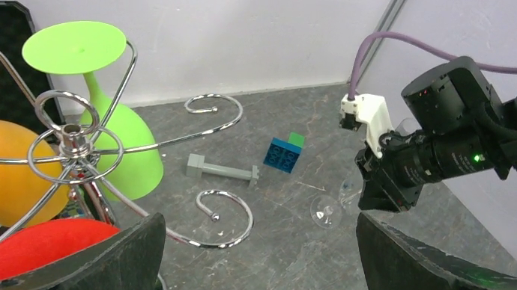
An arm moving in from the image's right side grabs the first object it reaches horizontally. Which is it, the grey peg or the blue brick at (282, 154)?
the blue brick
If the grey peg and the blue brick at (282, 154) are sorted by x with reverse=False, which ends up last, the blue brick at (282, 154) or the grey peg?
the blue brick
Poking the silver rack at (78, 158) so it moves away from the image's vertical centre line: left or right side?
right
